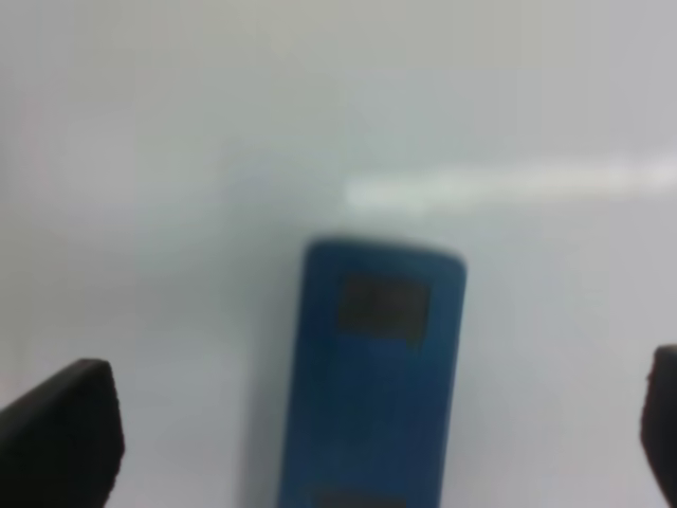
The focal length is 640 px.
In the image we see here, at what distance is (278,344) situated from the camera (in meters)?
0.193

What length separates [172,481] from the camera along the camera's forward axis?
19.8 centimetres

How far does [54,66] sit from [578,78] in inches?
5.97

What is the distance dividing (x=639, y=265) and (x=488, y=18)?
0.082 meters

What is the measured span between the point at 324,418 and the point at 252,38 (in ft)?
0.367

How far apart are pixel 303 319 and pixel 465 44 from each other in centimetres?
9.1

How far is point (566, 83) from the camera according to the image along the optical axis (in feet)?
0.596

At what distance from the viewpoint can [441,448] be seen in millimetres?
187

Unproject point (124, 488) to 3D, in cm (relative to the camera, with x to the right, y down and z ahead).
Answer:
(-6.5, 7.3, 19.8)

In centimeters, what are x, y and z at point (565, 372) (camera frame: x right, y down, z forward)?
(6.6, 3.5, 18.7)

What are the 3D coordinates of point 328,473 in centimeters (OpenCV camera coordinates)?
(-0.3, 6.4, 18.7)

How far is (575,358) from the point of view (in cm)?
18.7

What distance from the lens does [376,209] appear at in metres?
0.188

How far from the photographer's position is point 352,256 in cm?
18.7

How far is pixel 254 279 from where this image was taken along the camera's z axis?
19.3cm

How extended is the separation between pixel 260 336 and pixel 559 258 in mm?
90

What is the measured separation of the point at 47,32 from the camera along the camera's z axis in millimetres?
192

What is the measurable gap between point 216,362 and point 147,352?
0.021 meters
